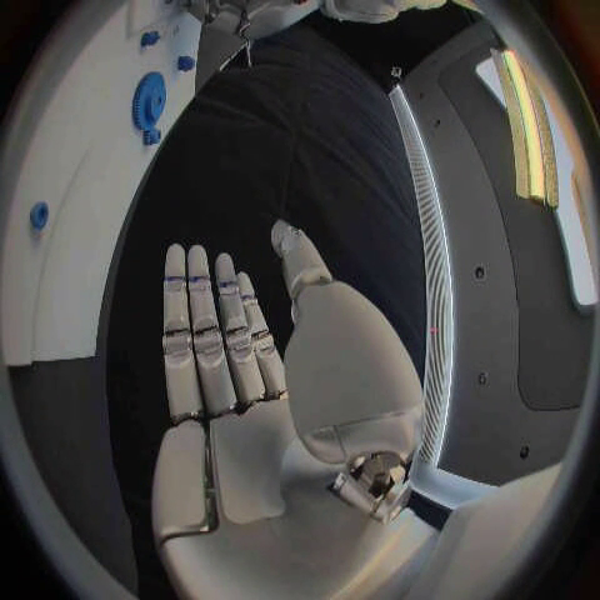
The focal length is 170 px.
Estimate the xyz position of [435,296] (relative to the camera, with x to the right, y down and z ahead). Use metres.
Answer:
(1.098, -0.017, 1.059)

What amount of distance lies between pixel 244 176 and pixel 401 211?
110.9cm

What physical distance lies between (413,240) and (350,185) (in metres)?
0.65

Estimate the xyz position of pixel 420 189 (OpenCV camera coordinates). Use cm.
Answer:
(118.3, -83.9, 120.9)

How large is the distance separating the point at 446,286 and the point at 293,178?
134.8 cm

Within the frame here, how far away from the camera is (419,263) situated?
107.0 cm

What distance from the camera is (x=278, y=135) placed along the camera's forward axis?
0.65 meters

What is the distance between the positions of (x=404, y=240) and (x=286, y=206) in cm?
87.1

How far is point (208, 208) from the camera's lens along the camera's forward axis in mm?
491

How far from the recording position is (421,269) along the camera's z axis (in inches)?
42.46

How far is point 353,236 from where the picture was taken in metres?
0.78

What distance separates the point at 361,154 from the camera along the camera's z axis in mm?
928

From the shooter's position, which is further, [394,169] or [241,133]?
[394,169]

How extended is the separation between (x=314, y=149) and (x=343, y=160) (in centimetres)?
19.9

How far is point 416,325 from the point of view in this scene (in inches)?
38.30

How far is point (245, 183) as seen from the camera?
0.56 metres

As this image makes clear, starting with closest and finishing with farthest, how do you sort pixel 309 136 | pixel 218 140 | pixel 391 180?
pixel 218 140 < pixel 309 136 < pixel 391 180

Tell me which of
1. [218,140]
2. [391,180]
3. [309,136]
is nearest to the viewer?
[218,140]

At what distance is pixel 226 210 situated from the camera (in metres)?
0.52

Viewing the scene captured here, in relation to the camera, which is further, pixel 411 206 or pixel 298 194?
pixel 411 206

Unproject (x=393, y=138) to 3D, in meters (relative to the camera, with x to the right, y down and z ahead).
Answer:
(0.991, -1.322, 1.246)

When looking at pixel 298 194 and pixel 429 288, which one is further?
pixel 429 288

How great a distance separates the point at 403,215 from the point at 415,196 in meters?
0.44
